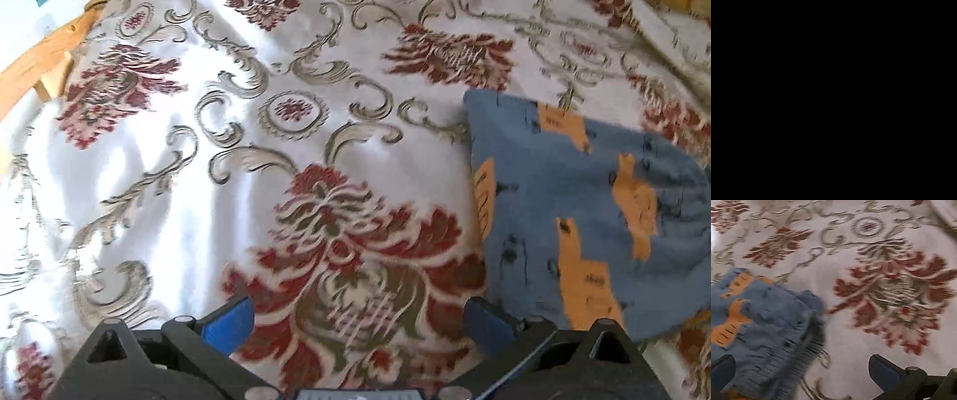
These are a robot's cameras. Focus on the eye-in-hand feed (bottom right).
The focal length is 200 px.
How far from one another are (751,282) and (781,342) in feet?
0.435

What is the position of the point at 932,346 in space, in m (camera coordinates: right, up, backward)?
(0.084, -0.038, -0.158)

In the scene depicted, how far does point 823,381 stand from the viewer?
16.3 centimetres

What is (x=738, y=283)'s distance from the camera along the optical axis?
0.277m

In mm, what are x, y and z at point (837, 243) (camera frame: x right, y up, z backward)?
(8, 98, -356)

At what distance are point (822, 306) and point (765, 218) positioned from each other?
40.2 cm

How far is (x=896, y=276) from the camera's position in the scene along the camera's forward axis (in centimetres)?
24.5

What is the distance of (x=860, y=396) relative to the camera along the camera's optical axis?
0.484 ft

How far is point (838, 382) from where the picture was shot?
16.1 cm

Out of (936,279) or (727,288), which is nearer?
(936,279)

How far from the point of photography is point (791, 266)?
34.1cm

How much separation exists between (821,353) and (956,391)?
12.9cm

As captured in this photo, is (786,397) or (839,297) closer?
(786,397)

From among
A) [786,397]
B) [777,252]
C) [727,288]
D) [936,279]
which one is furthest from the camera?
[777,252]

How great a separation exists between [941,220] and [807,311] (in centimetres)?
27.6

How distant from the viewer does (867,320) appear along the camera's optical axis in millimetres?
204

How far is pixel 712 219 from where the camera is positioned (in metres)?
0.542

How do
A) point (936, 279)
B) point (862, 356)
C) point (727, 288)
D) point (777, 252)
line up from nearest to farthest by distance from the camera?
point (862, 356) → point (936, 279) → point (727, 288) → point (777, 252)

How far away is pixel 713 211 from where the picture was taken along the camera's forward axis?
55.4cm

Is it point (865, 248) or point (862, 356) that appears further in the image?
point (865, 248)

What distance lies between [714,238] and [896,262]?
520mm

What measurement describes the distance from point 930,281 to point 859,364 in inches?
5.06

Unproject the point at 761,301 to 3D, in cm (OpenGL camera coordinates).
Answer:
(-7.9, -0.1, -21.9)
